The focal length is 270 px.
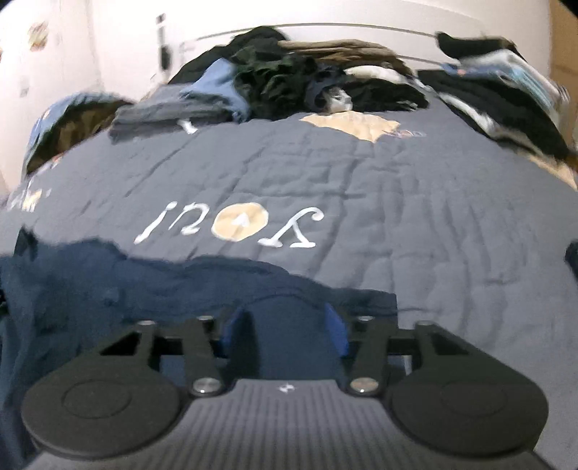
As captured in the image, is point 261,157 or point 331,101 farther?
point 331,101

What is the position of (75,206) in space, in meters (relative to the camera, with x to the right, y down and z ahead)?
(-0.339, -0.057, 0.331)

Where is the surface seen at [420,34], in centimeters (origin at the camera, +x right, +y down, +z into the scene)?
(71.2, -109.5, 96.2)

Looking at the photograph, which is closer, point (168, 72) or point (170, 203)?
point (170, 203)

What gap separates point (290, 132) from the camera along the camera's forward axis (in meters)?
0.477

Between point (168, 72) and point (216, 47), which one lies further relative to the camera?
point (168, 72)

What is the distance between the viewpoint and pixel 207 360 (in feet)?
0.214

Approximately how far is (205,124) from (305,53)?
2.385 ft

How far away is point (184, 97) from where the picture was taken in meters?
0.557

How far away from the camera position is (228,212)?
285 millimetres

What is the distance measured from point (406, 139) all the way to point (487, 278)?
1.141ft

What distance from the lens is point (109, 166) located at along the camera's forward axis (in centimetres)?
44.1

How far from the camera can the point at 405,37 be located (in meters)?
1.001

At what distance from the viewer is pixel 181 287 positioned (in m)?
0.166

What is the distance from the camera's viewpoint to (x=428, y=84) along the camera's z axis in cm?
92.1

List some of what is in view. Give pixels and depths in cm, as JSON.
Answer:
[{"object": "bedspread", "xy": [397, 203], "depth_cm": 28.2}]

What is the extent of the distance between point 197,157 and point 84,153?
1.481 feet

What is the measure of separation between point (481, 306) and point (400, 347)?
14.5 centimetres
